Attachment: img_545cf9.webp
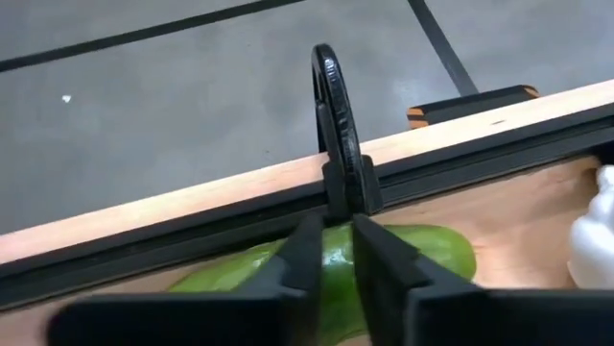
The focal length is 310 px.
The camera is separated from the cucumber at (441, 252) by thirteen centimetres.
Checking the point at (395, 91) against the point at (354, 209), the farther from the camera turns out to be the point at (395, 91).
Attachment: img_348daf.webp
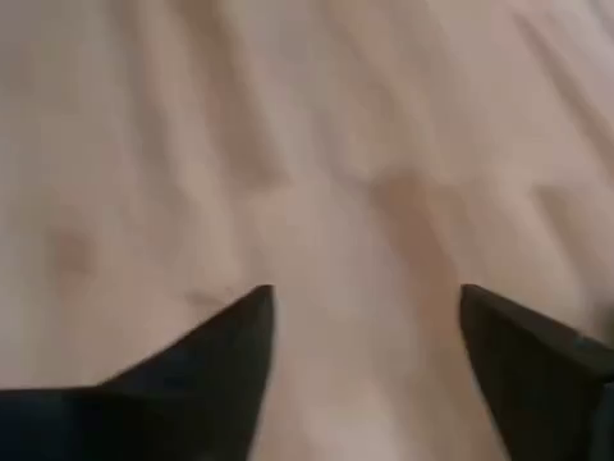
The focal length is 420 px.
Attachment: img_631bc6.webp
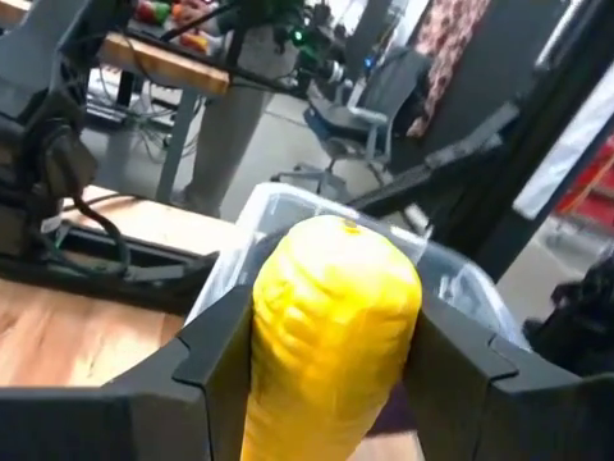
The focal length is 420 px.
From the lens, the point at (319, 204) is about thirty-one centimetres away.
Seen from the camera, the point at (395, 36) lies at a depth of four hundred sixteen centimetres.
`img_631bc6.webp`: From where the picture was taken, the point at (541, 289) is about three hundred eight centimetres away.
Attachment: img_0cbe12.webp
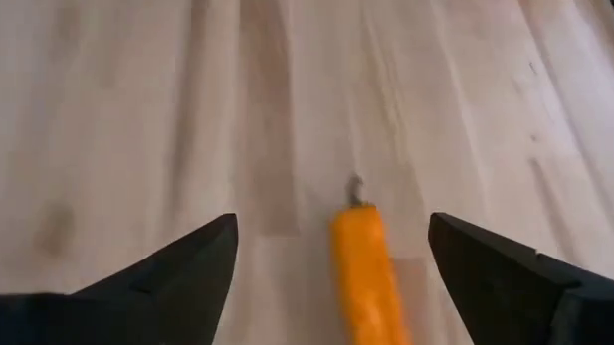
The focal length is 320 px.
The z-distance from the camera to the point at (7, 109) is twenty-five centimetres.
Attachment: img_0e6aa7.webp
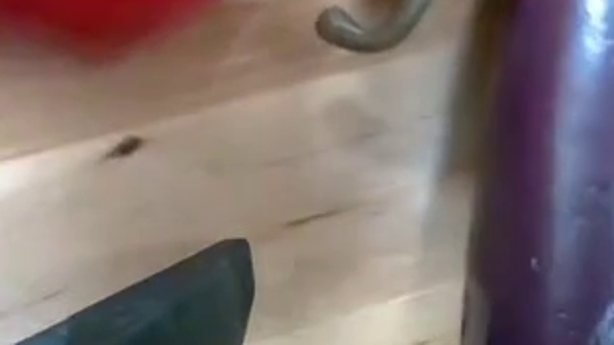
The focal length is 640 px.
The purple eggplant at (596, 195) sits eight centimetres from the camera.
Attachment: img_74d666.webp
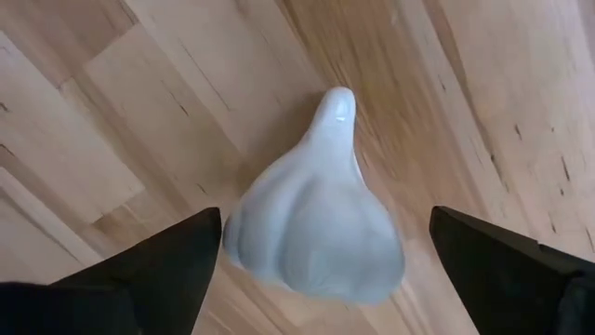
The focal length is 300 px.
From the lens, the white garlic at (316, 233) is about ten centimetres away.
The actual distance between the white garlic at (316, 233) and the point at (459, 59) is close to eight centimetres.
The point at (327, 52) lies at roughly eleven centimetres from the camera.
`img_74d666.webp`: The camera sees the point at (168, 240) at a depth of eight centimetres.
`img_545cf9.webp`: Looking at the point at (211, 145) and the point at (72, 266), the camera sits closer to the point at (72, 266).
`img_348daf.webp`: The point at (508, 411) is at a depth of eight centimetres.
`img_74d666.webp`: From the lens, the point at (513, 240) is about eight centimetres away.
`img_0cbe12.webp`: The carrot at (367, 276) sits eighteen centimetres from the camera.
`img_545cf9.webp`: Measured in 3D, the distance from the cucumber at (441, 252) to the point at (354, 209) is four centimetres.
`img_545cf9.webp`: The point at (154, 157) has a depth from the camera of one hundred nineteen centimetres.
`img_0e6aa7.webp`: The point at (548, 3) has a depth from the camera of nine centimetres.
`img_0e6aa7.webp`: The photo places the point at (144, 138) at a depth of twelve centimetres.
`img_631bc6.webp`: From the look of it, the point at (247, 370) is nine centimetres from the camera.
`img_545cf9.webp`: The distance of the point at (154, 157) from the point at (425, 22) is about one hundred twenty-eight centimetres.
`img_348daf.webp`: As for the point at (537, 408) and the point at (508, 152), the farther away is the point at (508, 152).
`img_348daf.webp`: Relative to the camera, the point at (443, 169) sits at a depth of twenty-five centimetres.
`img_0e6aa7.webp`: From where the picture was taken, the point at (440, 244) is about twelve centimetres away.
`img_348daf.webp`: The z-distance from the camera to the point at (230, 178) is twenty-nine centimetres.
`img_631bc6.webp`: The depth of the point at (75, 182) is thirty centimetres.
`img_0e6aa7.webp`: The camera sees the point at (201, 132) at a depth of twelve centimetres.
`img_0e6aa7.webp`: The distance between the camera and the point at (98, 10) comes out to eight centimetres.
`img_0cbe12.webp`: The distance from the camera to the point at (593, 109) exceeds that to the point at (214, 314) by eighteen centimetres.
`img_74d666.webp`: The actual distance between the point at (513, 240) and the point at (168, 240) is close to nine centimetres.
